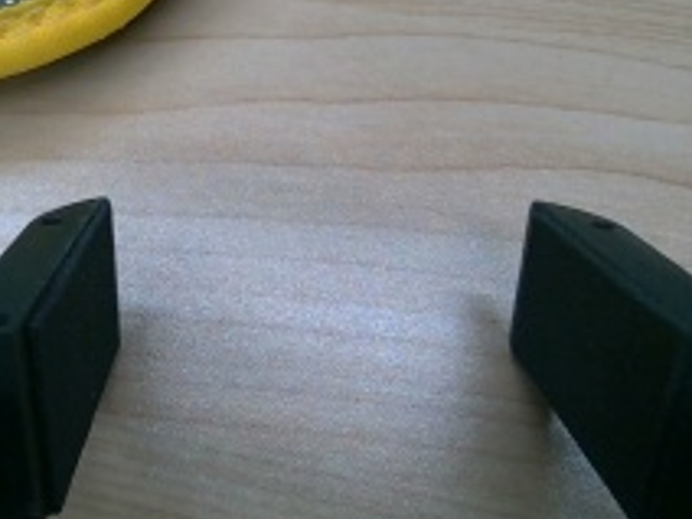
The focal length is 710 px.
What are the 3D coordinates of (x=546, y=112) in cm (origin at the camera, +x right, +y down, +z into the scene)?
(3.6, -2.7, 13.4)

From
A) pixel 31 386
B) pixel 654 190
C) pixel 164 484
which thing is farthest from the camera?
pixel 654 190

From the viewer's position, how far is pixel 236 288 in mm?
112

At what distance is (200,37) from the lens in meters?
0.132

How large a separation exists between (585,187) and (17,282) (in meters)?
0.096

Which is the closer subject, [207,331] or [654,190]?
[207,331]

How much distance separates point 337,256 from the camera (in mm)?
117

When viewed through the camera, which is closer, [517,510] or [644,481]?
[644,481]

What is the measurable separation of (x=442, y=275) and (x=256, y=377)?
0.034 metres

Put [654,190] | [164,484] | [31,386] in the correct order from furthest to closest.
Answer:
[654,190], [164,484], [31,386]

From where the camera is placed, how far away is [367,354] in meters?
0.110

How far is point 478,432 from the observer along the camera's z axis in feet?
0.353

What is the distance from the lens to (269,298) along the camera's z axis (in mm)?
112

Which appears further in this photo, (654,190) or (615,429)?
(654,190)

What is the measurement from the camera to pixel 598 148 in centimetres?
13.2

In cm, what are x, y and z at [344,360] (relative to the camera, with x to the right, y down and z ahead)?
(-0.1, 1.5, 10.9)

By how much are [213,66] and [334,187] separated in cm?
3.4

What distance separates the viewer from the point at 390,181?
124mm

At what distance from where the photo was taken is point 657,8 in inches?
5.88

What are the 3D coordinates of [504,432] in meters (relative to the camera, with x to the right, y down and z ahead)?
(0.023, 0.025, 0.108)

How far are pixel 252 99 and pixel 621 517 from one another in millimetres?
88

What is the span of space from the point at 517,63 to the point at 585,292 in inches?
2.76

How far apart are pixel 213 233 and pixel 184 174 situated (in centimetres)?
1.3
